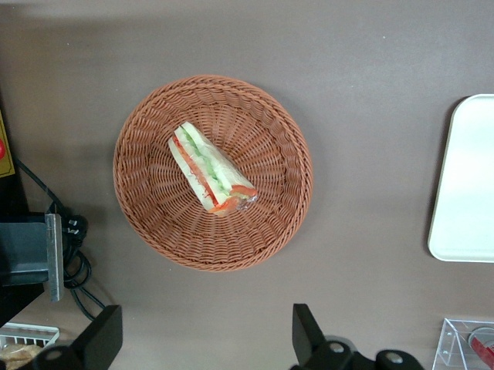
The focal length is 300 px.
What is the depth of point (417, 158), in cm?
46.0
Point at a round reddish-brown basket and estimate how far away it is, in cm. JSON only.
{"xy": [155, 223], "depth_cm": 48.2}
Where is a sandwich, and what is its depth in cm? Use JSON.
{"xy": [210, 172], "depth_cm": 38.1}
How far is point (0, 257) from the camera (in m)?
0.453
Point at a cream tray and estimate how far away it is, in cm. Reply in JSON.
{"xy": [467, 186], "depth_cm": 46.4}
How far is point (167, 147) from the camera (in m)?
0.464
